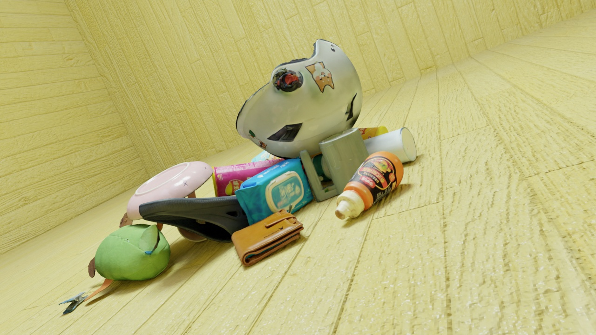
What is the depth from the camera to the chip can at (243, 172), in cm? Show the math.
Edges: (213, 171), (288, 161)
Physical span across the line of sight: about 17.0 cm
Apparent span = sqrt((288 - 213)^2 + (171 - 161)^2) = 76 px
Focal length: about 430 px
Depth = focal length * physical span / apparent span = 430 * 17.0 / 76 = 96.2 cm
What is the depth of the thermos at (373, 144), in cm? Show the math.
Edges: (314, 168), (414, 142)
Physical span across the line of sight: about 21.0 cm
Apparent span = sqrt((414 - 314)^2 + (168 - 142)^2) = 103 px
Depth = focal length * physical span / apparent span = 430 * 21.0 / 103 = 87.7 cm
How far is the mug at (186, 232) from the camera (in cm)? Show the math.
Edges: (189, 194), (200, 242)
Physical span across the line of sight: about 10.4 cm
Apparent span = sqrt((200 - 189)^2 + (242 - 194)^2) = 49 px
Depth = focal length * physical span / apparent span = 430 * 10.4 / 49 = 91.3 cm
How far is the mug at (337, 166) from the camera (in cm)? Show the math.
Edges: (307, 177), (368, 153)
Physical span across the line of sight: about 12.3 cm
Apparent span = sqrt((368 - 307)^2 + (177 - 153)^2) = 66 px
Depth = focal length * physical span / apparent span = 430 * 12.3 / 66 = 80.1 cm
